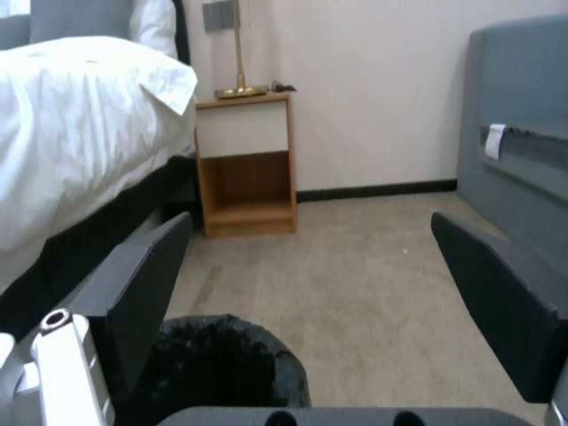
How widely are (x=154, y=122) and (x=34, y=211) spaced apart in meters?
0.445

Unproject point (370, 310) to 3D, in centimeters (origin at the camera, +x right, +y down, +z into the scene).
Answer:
(23.6, 19.7, 80.6)

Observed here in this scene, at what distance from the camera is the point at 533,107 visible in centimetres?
118.2

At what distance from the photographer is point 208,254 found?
113.5 cm

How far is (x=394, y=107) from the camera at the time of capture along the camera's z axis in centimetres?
138.9

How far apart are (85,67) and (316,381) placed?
0.758 metres

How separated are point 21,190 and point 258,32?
3.685 feet

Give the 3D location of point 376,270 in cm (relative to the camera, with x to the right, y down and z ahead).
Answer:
(29.9, 13.6, 96.2)

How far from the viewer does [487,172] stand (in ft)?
3.744

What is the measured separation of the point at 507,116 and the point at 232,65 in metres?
1.213

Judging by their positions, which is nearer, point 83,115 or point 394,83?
point 83,115

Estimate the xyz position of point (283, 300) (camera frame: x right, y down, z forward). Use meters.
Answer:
(-0.008, 0.191, 0.872)

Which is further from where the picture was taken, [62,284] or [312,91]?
[312,91]

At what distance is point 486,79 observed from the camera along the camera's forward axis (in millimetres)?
1196

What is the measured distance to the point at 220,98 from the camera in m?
1.146

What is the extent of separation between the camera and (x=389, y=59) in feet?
4.393

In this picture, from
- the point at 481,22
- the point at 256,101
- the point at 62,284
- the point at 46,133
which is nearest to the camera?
the point at 46,133

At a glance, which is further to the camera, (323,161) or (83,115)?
(323,161)

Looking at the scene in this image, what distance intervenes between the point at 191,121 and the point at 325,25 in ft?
2.317

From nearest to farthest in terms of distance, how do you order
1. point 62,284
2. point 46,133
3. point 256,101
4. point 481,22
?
1. point 46,133
2. point 62,284
3. point 256,101
4. point 481,22

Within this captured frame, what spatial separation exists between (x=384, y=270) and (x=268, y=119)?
23.07 inches

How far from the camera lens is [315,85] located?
4.544ft

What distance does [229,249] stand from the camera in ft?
3.806
